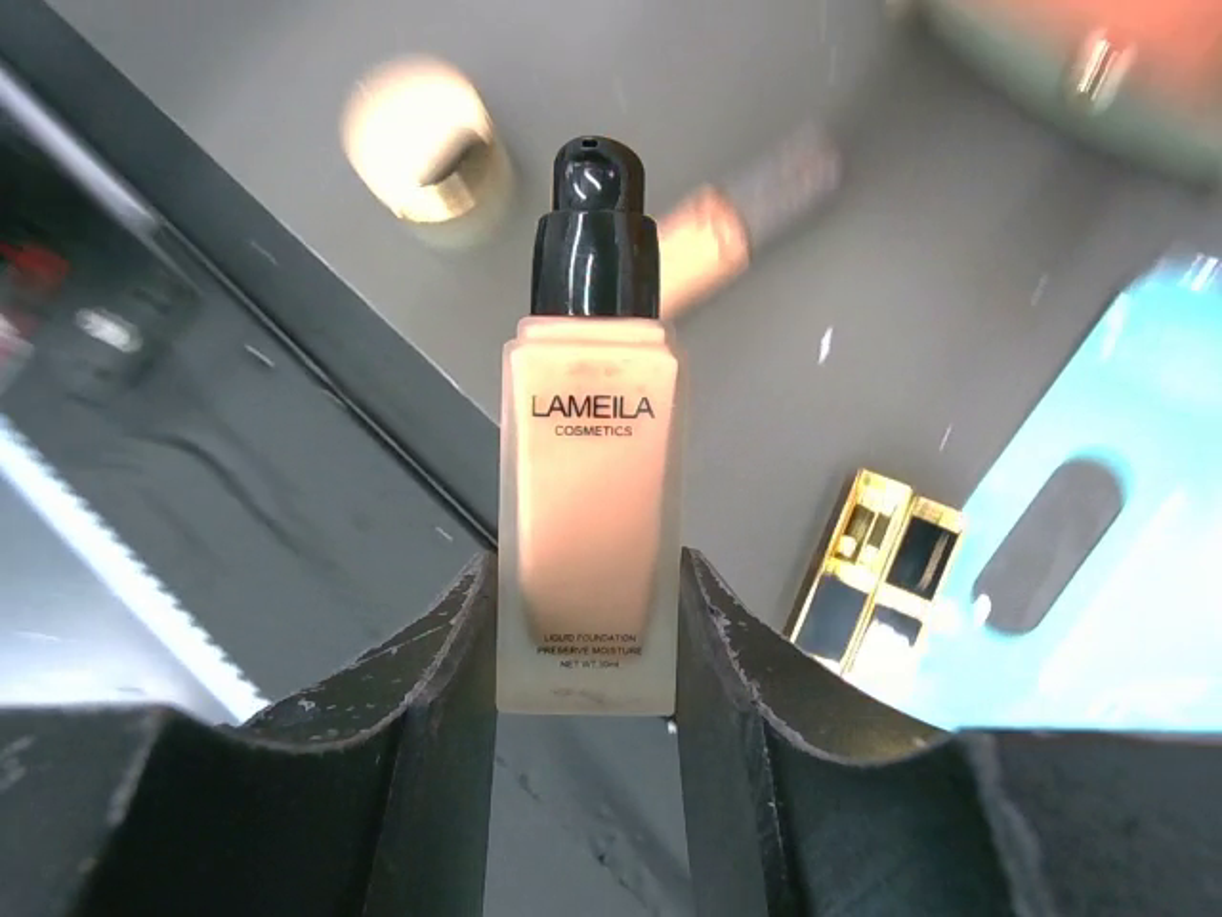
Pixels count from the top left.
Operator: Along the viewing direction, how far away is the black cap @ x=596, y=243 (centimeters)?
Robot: Around 12.9 centimeters.
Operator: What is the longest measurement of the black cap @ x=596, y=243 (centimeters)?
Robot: That's around 3.2 centimeters.
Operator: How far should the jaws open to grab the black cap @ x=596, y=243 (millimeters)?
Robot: Looks like 21 millimeters.
